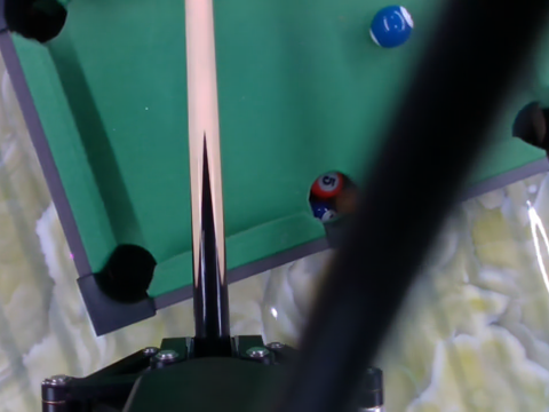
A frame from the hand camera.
Prompt: width of the black corner pocket near x=124, y=278? Measure in cm. Leave out the unit.
Response: 3.1

Prompt: Need the farther of the black corner pocket near x=124, y=278 and the cue near x=213, y=343 from the camera.
Response: black corner pocket

Prompt: Depth of the blue pool ball near x=392, y=24 from the viewer? Measure in cm. Leave out the unit.
Response: 32.0

